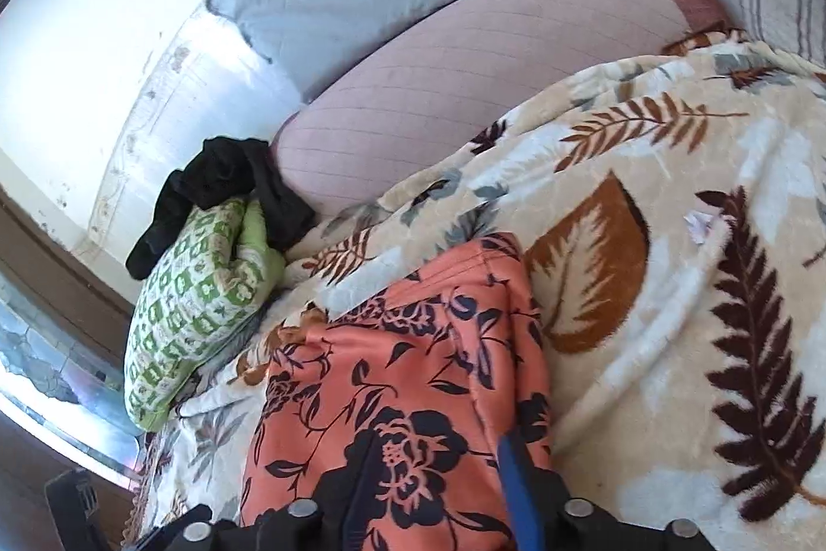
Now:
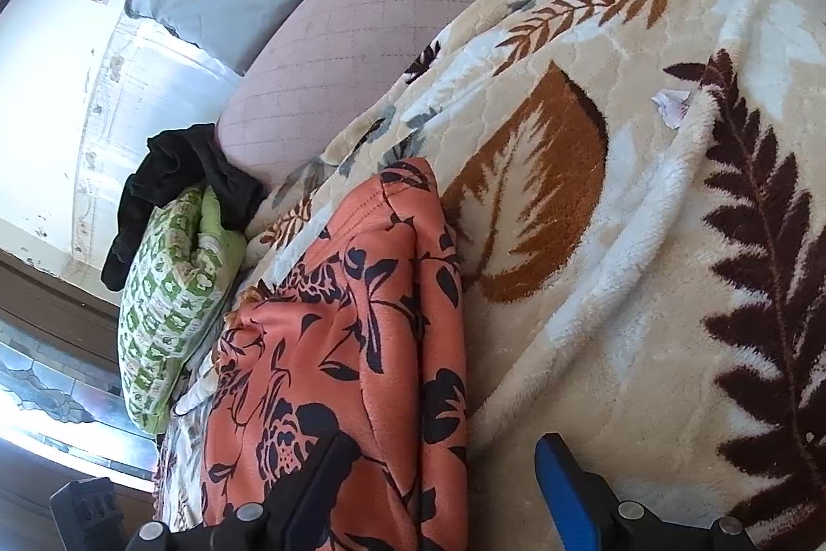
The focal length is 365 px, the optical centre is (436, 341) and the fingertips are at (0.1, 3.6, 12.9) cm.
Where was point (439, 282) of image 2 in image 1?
[530, 332]
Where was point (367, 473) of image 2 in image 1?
[475, 465]
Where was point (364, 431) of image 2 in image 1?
[475, 432]
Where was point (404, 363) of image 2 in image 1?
[510, 385]
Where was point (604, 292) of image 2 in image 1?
[647, 353]
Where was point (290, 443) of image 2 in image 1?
[399, 442]
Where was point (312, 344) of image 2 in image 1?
[413, 366]
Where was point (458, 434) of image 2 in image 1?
[546, 437]
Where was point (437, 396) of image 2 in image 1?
[531, 410]
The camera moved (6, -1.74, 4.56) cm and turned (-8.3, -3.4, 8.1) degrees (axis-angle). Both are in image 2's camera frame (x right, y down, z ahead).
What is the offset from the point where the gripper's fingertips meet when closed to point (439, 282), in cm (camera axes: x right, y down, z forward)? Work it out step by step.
In image 1: (530, 332)
Lens distortion: small
With the camera's turn undone = (530, 332) rotated by (8.3, 3.4, -8.1) degrees = (549, 263)
Shift in x = 549 - 439 = 110 px
Pixels from centre = 549 - 436 = 113 px
Depth = (focal length * move right - pixels from centre * move ahead) / shift = (365 * 6 - 113 * 4.56) / 110 = (2190 - 515.28) / 110 = 1674.72 / 110 = 15.2 cm
Right of the camera = (x - centre x) * depth / focal length = (439 - 436) * 15.2 / 365 = 0.1 cm
Down from the camera = (y - centre y) * depth / focal length = (282 - 341) * 15.2 / 365 = -2.5 cm
Offset = (right, down, depth) - fingertips = (0.1, -2.5, 15.2) - (0.1, 3.6, 12.9) = (0.0, -6.1, 2.3) cm
Is that point where the fingertips would close? no
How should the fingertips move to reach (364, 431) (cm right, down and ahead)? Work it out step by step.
In image 1: (475, 432)
Lens distortion: small
With the camera's turn undone = (475, 432) rotated by (8.3, 3.4, -8.1) degrees = (504, 370)
Shift in x = 504 - 364 = 140 px
Pixels from centre = 504 - 436 = 68 px
Depth = (focal length * move right - pixels from centre * move ahead) / shift = (365 * 6 - 68 * 4.56) / 140 = (2190 - 310.08) / 140 = 1879.92 / 140 = 13.4 cm
Right of the camera: about -2.8 cm
Down from the camera: about 3.4 cm
Offset = (right, down, depth) - fingertips = (-2.8, 3.4, 13.4) - (0.1, 3.6, 12.9) = (-2.9, -0.2, 0.5) cm
Is that point where the fingertips would close? maybe
